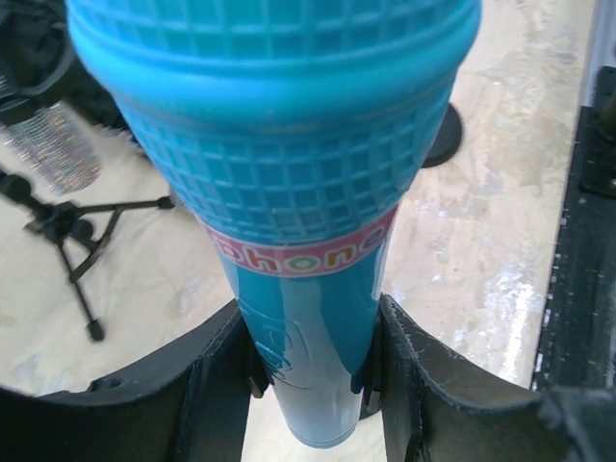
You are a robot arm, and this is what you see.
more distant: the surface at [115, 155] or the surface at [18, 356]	The surface at [115, 155].
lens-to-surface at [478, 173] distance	468 millimeters.
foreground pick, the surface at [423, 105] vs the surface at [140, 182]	The surface at [423, 105].
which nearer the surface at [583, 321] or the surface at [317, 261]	The surface at [317, 261].
